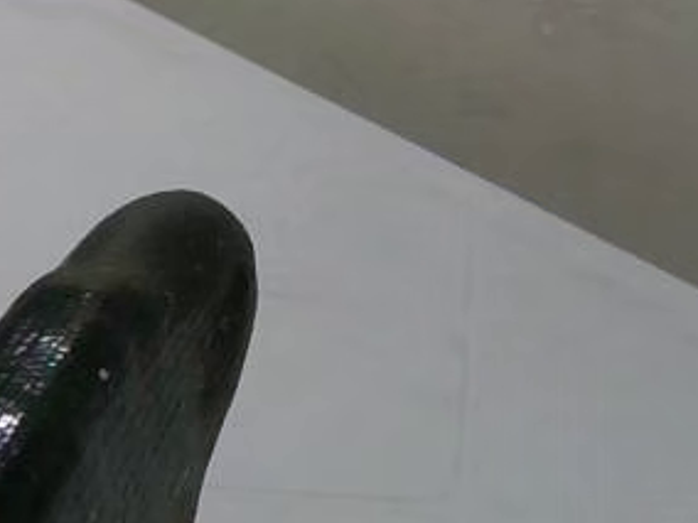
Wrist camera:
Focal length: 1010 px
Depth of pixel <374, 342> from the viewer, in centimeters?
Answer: About 39.5 centimeters.
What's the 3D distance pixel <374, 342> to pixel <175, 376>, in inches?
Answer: About 12.4 inches.
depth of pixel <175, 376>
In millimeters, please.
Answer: About 83 millimeters.
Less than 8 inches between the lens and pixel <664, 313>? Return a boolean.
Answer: False
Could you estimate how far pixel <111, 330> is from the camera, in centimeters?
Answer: About 7.5 centimeters.
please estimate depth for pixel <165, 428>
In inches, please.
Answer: About 3.2 inches.
